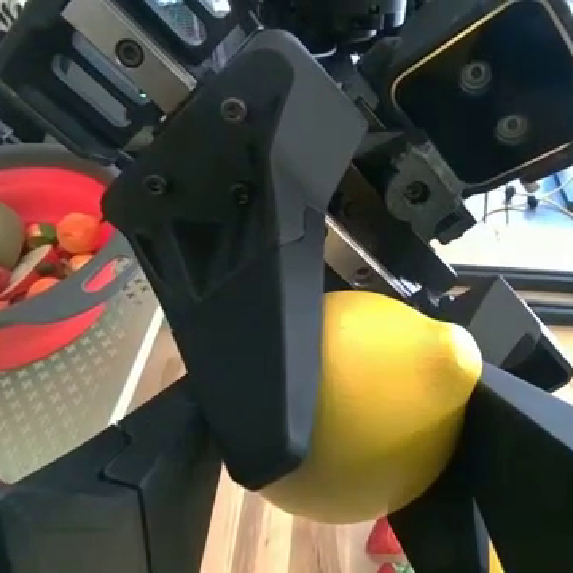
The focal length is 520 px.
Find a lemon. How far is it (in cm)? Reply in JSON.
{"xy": [401, 358], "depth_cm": 8.4}
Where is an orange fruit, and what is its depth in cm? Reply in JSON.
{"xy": [80, 225], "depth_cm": 38.1}
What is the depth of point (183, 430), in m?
0.07
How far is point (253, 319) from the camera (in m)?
0.08
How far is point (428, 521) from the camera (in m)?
0.10
